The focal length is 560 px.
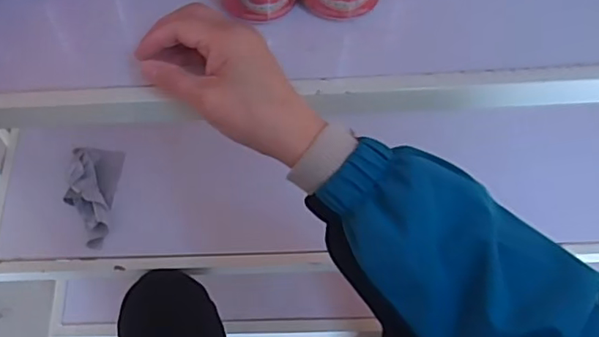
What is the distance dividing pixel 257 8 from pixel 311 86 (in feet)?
0.243

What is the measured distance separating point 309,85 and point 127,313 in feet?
1.303

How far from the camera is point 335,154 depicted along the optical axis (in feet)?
1.171

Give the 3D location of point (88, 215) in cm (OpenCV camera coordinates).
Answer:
(-28.6, 6.3, 72.7)

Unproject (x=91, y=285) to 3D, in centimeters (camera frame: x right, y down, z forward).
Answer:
(-39.9, 22.4, 104.0)

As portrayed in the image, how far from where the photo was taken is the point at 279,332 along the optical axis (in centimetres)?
103.3

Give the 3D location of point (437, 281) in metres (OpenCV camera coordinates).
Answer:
(0.076, 0.063, 0.341)

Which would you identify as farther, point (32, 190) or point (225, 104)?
point (32, 190)

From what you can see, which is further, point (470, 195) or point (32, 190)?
point (32, 190)

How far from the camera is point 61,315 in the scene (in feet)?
3.318

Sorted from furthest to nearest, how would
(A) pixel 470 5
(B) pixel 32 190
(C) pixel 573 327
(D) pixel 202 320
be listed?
(A) pixel 470 5 → (B) pixel 32 190 → (D) pixel 202 320 → (C) pixel 573 327

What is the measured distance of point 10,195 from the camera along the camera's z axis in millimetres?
836

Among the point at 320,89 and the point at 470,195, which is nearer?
the point at 470,195

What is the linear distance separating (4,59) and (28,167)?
1.364 ft

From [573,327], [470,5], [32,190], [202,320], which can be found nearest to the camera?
[573,327]

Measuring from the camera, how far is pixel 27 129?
33.28 inches

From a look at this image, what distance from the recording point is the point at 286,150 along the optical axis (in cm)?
35.6

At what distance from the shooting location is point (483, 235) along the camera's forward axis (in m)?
0.343

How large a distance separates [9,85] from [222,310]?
2.135 feet

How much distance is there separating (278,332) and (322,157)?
2.434ft

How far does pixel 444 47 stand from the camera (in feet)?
3.321

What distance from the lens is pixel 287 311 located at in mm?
1028

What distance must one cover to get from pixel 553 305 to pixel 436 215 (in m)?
0.074
